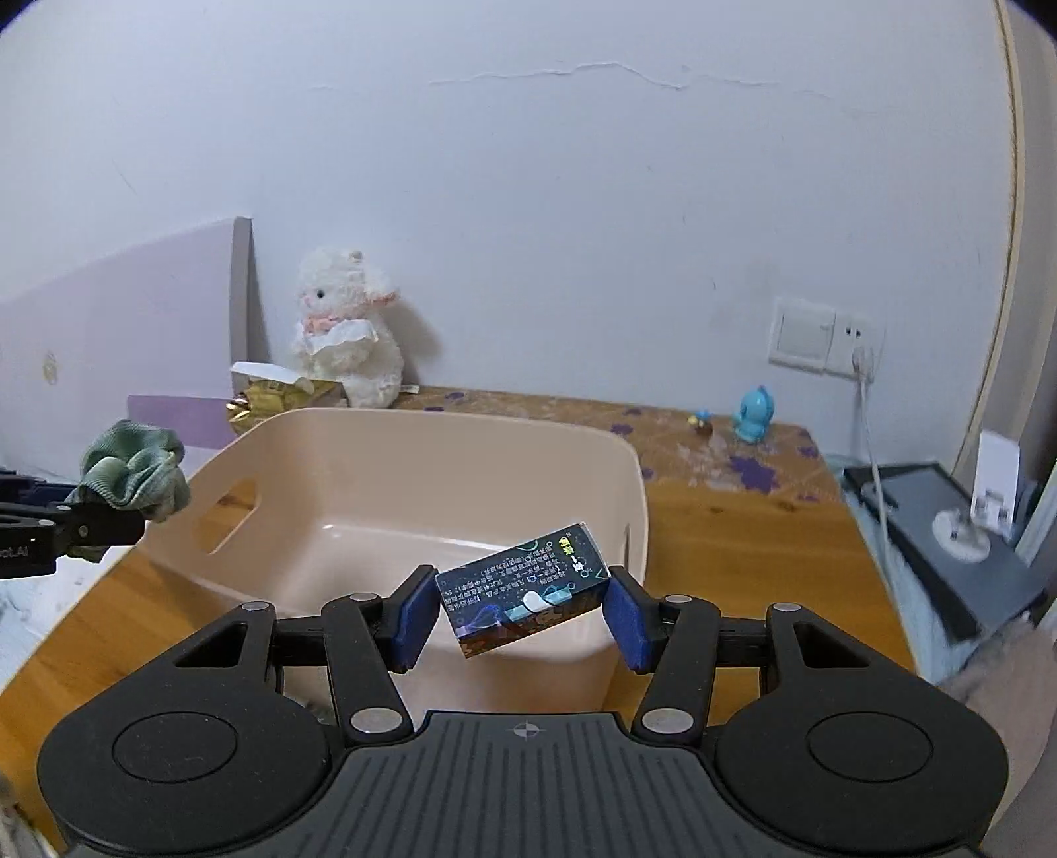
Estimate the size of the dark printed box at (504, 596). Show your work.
Real size ~ 4.4 cm
Opposite edges: (448, 617), (603, 561)
Size in pixels = sqrt((603 - 448)**2 + (617 - 561)**2) = 165 px
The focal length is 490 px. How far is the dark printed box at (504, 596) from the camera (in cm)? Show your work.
Depth = focal length * real size / size in pixels = 490 * 4.4 / 165 = 13.1 cm
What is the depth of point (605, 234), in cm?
56.8
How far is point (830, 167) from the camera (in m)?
0.45
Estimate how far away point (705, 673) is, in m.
0.07
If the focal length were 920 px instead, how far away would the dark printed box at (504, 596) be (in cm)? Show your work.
Depth = focal length * real size / size in pixels = 920 * 4.4 / 165 = 24.5 cm
